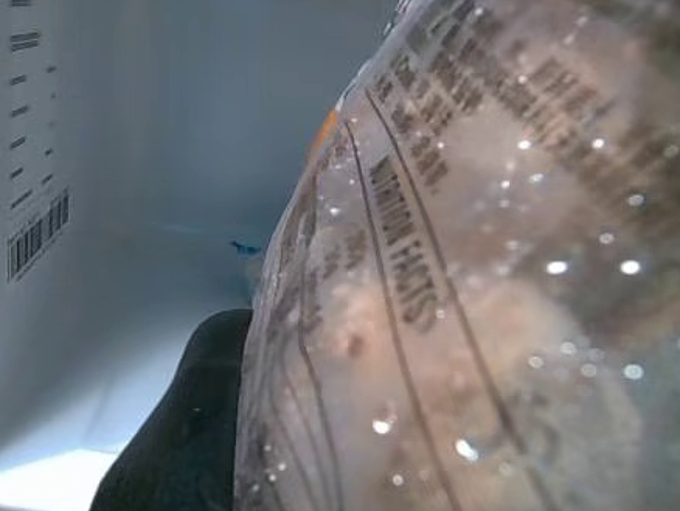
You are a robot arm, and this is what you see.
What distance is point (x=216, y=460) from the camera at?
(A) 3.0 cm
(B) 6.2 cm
(B) 6.2 cm
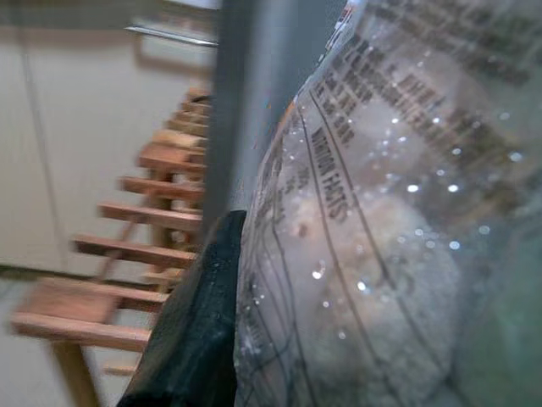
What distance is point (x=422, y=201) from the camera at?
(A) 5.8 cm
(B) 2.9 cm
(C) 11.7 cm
(A) 5.8 cm
